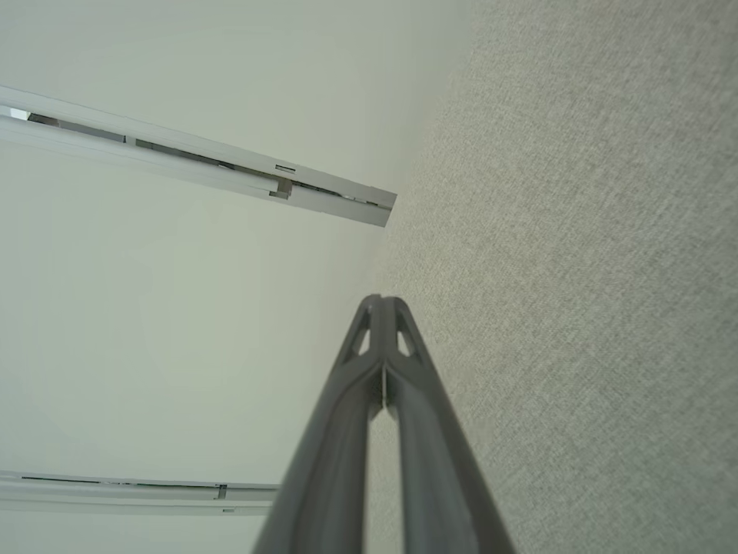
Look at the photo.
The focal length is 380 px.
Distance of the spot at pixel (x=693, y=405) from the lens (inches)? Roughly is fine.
Somewhere near 5 in.
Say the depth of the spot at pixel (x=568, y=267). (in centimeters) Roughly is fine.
The spot at pixel (x=568, y=267) sits about 18 cm away.
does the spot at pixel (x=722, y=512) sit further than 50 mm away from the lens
yep
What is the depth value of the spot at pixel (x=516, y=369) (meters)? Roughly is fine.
It's 0.20 m away.
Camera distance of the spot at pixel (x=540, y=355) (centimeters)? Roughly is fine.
Around 18 cm.
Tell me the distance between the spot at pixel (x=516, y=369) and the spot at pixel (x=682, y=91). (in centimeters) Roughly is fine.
It comes to 14 cm.
